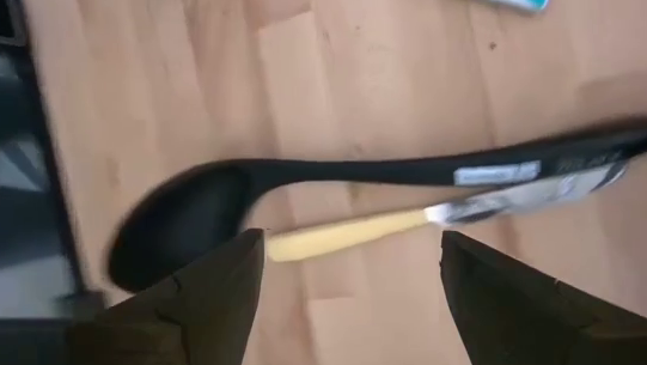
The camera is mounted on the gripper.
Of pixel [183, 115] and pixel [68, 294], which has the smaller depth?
pixel [183, 115]
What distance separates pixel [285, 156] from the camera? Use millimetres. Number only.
266
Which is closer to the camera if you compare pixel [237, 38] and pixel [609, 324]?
pixel [609, 324]
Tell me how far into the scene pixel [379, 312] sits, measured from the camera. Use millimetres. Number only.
258
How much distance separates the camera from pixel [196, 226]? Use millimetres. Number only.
256
